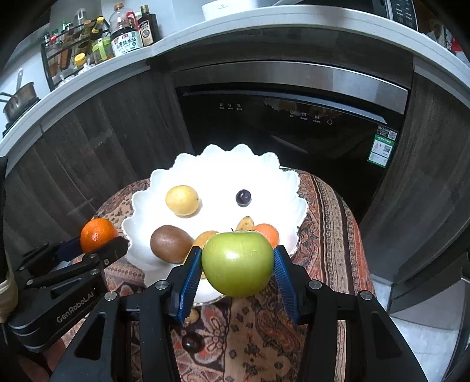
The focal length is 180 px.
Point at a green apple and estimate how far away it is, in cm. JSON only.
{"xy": [238, 263], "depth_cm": 9.5}
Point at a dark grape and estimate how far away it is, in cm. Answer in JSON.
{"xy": [191, 342], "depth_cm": 16.8}
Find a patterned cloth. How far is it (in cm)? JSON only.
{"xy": [329, 235], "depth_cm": 26.1}
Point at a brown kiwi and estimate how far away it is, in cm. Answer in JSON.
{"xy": [170, 243], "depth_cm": 23.8}
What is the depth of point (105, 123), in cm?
36.2
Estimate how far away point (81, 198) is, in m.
0.371
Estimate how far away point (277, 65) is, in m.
0.273
